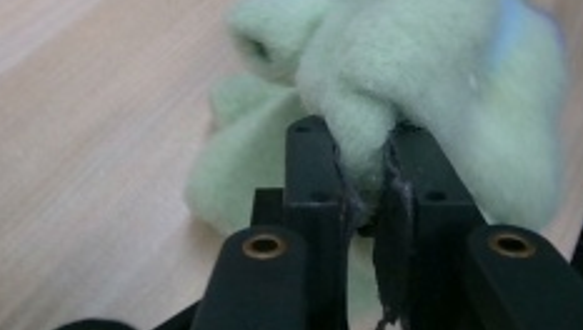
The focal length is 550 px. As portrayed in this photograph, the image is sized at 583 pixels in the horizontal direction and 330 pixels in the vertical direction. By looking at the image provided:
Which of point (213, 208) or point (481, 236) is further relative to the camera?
point (213, 208)

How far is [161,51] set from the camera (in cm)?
19.6

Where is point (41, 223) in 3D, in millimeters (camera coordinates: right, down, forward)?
(-72, 17, 161)

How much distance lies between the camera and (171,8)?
20.6 centimetres

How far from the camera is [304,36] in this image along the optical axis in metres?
0.128

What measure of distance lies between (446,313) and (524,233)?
0.61 inches

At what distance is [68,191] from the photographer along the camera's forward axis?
0.546 feet

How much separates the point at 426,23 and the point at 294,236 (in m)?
0.051

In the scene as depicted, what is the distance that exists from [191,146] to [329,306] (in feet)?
0.369

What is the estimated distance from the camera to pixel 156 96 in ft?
0.613

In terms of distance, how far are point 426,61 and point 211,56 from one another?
11.7 cm

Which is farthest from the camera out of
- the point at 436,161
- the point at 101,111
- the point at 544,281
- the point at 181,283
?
the point at 101,111

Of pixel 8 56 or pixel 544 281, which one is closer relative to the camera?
pixel 544 281

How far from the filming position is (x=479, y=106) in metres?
0.108

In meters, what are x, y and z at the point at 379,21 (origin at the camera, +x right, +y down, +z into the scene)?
(0.017, -0.027, 0.100)

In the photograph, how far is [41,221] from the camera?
161 mm

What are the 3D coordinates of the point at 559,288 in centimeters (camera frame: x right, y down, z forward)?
(3.1, 1.4, 6.2)

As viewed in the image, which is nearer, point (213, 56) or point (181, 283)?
point (181, 283)

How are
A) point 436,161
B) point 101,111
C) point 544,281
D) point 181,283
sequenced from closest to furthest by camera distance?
point 544,281, point 436,161, point 181,283, point 101,111

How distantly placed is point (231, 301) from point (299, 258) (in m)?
0.011

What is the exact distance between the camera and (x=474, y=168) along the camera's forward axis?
0.100 m

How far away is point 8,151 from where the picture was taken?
169 mm

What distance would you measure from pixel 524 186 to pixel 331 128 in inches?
1.46
